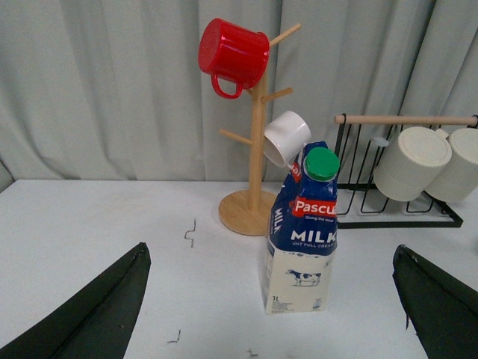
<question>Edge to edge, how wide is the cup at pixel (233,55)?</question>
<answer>8.9 cm</answer>
